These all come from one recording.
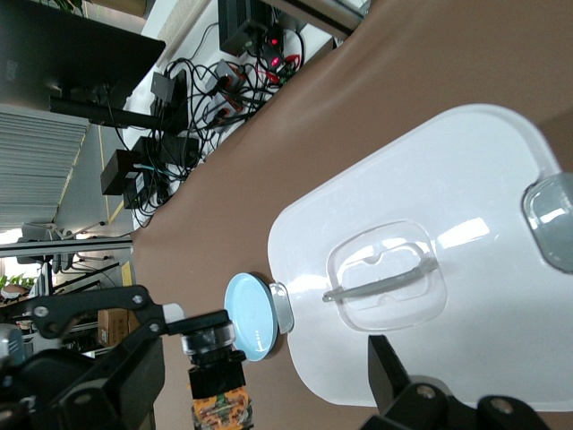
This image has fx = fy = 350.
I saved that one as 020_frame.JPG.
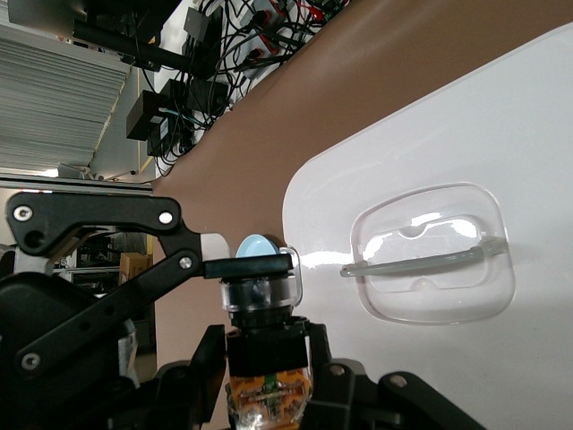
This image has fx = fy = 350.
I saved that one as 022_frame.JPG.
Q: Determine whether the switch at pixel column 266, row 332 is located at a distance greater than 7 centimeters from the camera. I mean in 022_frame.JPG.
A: Yes
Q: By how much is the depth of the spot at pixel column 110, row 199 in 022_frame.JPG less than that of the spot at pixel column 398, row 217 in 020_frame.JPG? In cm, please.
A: 16.2
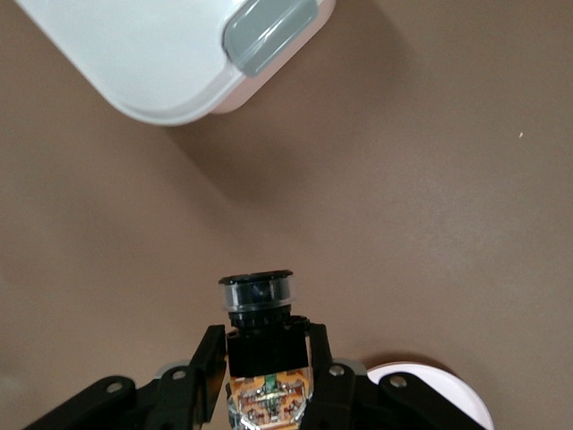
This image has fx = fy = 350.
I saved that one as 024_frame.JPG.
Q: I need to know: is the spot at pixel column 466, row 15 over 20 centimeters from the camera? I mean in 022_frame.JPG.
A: Yes
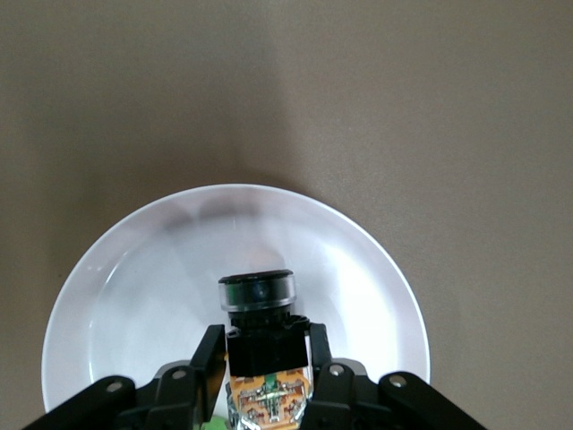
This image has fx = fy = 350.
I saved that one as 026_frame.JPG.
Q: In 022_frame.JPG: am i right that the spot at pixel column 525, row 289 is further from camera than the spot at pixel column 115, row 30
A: No
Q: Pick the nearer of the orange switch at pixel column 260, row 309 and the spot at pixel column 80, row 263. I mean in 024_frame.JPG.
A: orange switch at pixel column 260, row 309
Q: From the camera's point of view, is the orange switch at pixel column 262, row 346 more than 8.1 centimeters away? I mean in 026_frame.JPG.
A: Yes
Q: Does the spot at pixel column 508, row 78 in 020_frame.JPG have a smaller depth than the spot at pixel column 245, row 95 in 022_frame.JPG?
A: Yes
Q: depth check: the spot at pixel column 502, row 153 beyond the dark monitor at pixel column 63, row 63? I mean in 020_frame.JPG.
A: No
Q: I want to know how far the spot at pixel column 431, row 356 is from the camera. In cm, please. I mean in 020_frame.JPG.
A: 30.1
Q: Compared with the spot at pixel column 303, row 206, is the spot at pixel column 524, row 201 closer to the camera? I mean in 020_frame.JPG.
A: Yes
